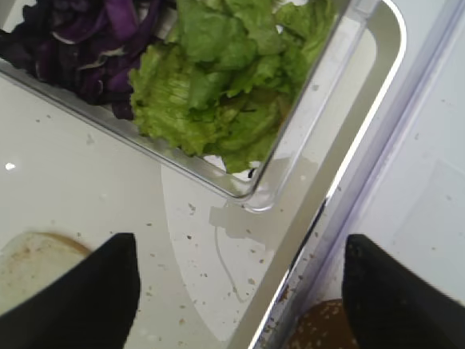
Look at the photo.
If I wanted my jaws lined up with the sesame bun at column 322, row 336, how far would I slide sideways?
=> 37 mm to the right
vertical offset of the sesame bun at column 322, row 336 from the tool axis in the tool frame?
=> 67 mm down
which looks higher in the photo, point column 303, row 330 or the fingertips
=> the fingertips
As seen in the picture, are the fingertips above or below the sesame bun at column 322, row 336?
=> above
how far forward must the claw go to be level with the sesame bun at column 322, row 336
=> 37 mm
